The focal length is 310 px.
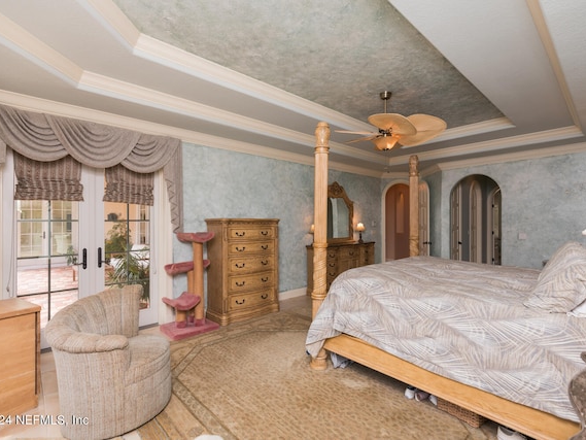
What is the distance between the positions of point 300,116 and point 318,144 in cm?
109

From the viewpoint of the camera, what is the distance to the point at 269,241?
174 inches

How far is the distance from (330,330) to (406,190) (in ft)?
23.8

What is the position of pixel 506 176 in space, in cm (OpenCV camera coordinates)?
(363, -74, 514)

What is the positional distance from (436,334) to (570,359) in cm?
69

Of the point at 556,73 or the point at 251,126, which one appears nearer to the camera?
the point at 556,73

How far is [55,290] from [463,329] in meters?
3.85

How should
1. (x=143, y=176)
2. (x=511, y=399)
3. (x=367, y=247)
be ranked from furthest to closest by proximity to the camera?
(x=367, y=247), (x=143, y=176), (x=511, y=399)

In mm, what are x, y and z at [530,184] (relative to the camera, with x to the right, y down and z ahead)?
(3852, -568, 4871)

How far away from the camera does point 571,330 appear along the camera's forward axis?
162 centimetres

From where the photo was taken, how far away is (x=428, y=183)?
6494mm

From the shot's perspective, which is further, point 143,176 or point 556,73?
point 143,176

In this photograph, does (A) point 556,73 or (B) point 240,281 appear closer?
(A) point 556,73

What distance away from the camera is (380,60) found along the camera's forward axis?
2780 mm

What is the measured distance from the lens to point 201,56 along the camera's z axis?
2773 millimetres

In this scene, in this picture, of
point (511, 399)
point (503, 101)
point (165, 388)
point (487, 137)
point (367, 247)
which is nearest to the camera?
point (511, 399)

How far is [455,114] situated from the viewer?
405 centimetres

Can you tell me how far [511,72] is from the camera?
8.51ft

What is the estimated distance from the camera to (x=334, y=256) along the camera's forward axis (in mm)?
5512

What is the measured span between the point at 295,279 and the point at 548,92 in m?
4.16

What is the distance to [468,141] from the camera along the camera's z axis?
15.7 ft

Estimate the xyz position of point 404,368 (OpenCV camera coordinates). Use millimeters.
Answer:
(813, 1079, 2221)

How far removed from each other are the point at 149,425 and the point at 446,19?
3.23m
